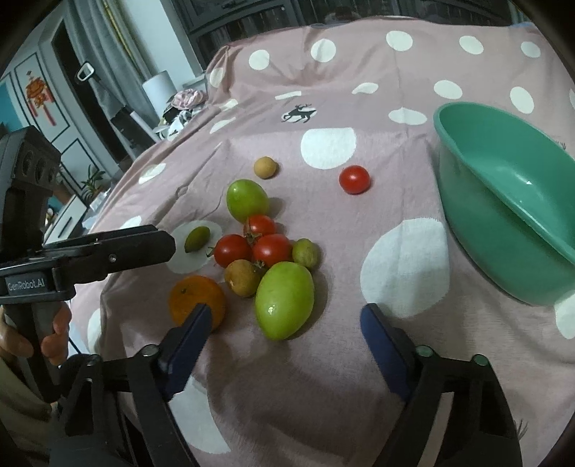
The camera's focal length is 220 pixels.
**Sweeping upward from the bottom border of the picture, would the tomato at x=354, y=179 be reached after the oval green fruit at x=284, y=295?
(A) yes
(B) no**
A

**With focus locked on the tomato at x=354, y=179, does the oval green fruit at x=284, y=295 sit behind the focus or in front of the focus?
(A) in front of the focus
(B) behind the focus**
A

